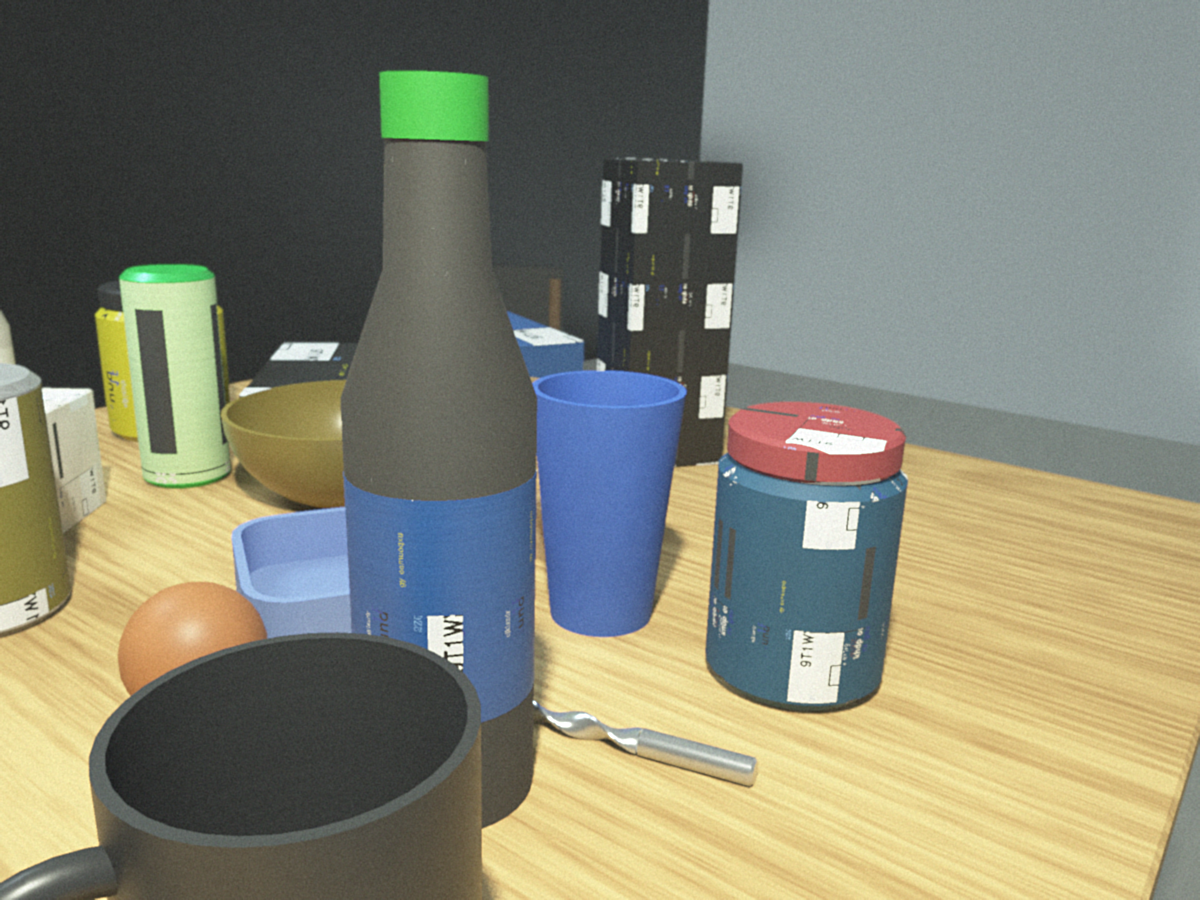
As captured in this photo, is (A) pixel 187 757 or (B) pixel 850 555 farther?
(B) pixel 850 555

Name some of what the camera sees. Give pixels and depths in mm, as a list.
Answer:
- bottle (445, 428): 273 mm

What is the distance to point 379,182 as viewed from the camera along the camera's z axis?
4.225 metres

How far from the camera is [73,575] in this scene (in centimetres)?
48.8

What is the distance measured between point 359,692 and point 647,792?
129 millimetres

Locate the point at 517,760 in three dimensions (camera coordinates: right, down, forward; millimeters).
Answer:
(-27, 103, 321)

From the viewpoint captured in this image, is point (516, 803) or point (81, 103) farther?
point (81, 103)

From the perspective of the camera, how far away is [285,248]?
13.071ft

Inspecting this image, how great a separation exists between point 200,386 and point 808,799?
1.446 ft

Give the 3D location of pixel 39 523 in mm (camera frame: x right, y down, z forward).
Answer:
(-248, 32, 430)

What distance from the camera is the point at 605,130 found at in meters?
5.112

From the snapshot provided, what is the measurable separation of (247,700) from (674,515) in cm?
37.4

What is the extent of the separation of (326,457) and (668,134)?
5266mm

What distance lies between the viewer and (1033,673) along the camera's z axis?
424mm

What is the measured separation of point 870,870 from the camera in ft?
0.998

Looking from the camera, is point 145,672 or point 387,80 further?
point 145,672

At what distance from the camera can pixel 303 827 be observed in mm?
263

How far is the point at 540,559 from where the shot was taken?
52.4 centimetres
